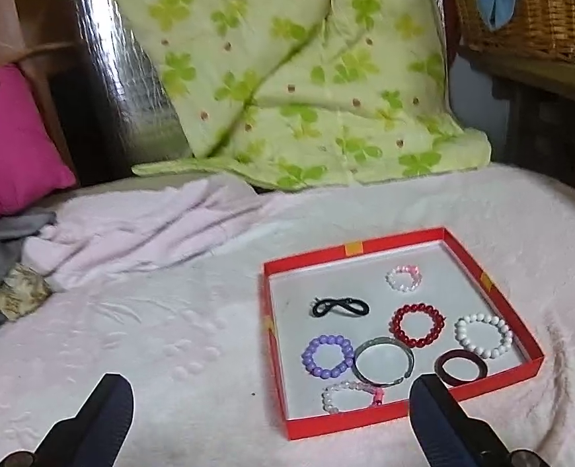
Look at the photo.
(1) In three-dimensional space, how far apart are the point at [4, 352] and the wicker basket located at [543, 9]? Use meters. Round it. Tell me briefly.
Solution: ~1.17 m
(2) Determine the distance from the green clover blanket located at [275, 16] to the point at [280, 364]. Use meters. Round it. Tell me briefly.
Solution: Somewhere around 0.84 m.
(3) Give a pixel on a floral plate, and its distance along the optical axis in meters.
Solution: I don't see any floral plate in this image.
